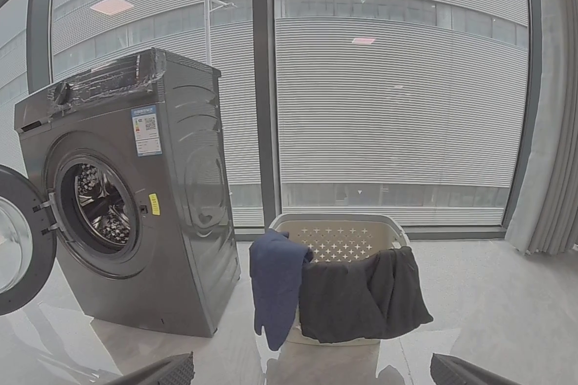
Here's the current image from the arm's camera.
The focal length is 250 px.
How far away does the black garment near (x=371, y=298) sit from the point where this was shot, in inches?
Approx. 23.6 in.

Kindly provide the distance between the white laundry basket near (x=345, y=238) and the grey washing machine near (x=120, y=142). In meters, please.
Approx. 0.708 m.

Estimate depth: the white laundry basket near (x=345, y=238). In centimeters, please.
Approx. 85.0 cm.

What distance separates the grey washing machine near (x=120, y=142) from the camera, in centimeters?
Approx. 50.0 cm.

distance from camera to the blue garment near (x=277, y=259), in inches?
Approx. 23.0 in.

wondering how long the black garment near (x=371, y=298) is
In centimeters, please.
Approx. 30.9 cm.

